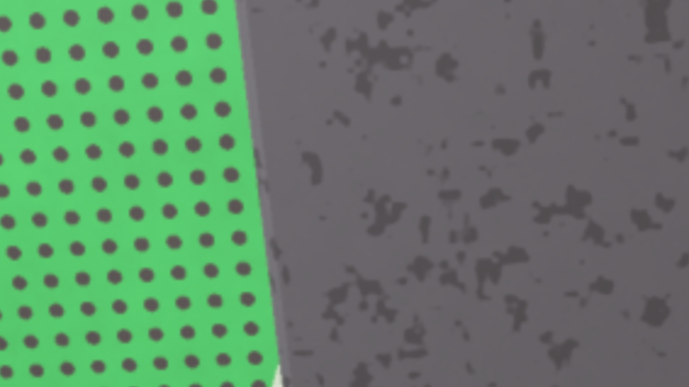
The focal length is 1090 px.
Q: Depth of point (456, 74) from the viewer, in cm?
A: 15.7 cm
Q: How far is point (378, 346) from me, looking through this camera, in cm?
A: 17.2 cm
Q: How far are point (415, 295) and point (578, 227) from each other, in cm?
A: 2.7 cm
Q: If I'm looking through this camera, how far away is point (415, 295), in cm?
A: 16.8 cm
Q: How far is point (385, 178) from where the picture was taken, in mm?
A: 163 mm
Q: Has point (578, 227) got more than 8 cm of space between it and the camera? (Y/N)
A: Y
